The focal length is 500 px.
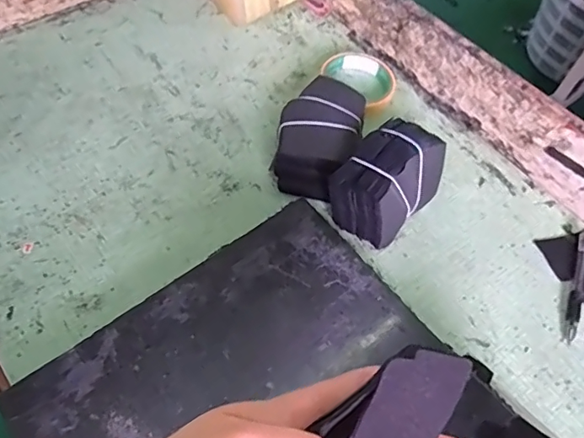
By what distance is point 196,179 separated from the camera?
0.51 metres

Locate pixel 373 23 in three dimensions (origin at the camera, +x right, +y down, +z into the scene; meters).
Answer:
(0.102, -0.245, 0.633)

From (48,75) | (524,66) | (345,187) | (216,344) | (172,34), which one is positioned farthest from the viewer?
(524,66)

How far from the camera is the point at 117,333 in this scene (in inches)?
15.46

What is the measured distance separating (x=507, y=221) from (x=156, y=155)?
37.1 centimetres

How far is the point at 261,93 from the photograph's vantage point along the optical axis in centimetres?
59.0

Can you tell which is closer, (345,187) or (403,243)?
(345,187)

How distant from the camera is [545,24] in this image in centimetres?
194.2

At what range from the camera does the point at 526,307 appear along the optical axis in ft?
1.56

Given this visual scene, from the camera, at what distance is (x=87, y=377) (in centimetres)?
37.4

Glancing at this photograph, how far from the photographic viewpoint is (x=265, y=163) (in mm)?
529

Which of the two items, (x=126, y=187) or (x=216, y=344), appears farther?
(x=126, y=187)

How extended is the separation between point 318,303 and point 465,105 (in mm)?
314

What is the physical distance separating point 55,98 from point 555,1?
1.95 m

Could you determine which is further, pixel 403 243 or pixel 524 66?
pixel 524 66

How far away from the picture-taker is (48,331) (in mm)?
414

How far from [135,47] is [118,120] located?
11.7 centimetres

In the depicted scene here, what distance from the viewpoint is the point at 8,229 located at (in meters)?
0.46

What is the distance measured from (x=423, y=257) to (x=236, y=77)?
0.30 meters

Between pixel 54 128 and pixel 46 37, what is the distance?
150 millimetres

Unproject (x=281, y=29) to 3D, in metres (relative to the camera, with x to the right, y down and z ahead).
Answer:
(-0.013, -0.247, 0.658)

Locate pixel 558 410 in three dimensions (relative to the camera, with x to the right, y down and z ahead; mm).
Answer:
(221, 159, 426)

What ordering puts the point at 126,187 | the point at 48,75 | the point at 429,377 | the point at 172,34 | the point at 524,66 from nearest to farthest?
the point at 429,377 → the point at 126,187 → the point at 48,75 → the point at 172,34 → the point at 524,66
